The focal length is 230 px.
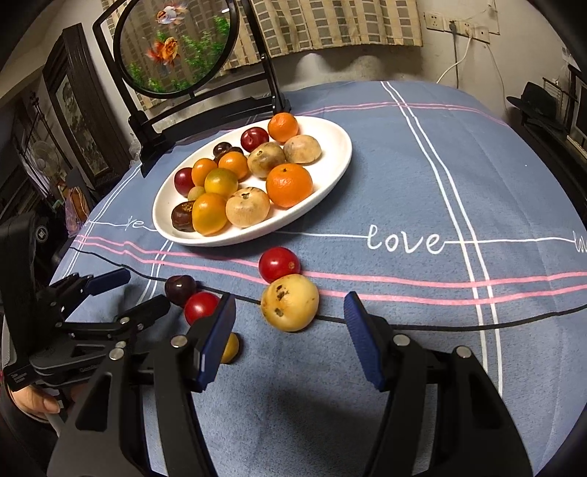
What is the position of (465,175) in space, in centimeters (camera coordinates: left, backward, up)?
(-18.4, -17.7, 6.7)

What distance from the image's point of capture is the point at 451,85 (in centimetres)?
61.1

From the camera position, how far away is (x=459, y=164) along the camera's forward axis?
189mm

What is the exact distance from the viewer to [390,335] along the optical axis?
79 millimetres

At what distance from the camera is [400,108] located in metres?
0.289

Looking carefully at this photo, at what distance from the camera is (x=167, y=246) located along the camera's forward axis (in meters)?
0.240

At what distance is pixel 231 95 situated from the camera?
3.073 ft

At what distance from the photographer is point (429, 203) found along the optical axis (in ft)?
0.575

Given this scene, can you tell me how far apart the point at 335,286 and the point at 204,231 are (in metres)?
0.132

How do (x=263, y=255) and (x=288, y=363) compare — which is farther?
(x=263, y=255)

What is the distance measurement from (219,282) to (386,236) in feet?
0.480

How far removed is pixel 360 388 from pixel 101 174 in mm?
1946

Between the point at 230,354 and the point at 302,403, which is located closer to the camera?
the point at 302,403

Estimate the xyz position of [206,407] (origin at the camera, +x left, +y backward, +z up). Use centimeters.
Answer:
(6.0, -12.0, -12.0)

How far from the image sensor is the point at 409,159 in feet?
0.705

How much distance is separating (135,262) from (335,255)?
24.1 cm

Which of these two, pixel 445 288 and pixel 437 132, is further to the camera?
pixel 437 132
